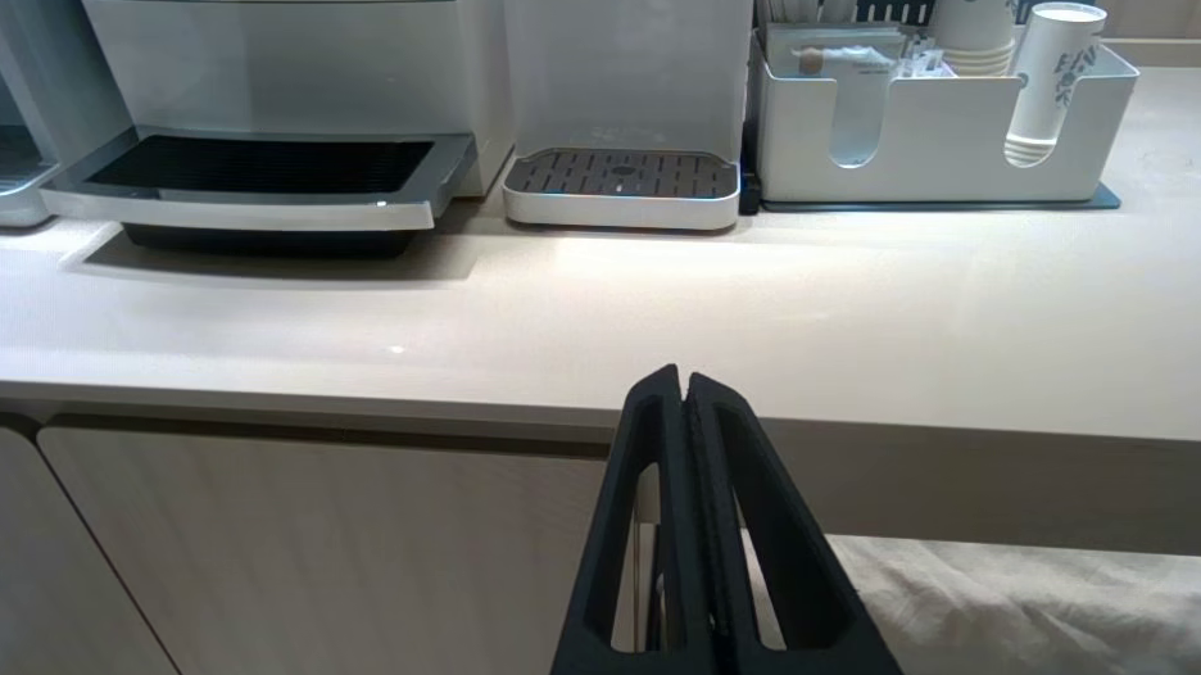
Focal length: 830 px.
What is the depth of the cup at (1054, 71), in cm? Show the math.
True size ≈ 4.9 cm
Opposite edges: (1015, 58), (1077, 79)
Size in pixels = sqrt((1077 - 1015)^2 + (79 - 58)^2) = 65 px
Distance from the camera = focal length * true size / size in pixels = 830 * 4.9 / 65 = 62.6 cm
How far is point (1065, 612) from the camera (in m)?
0.773
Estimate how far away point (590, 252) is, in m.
0.644
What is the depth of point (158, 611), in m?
0.678
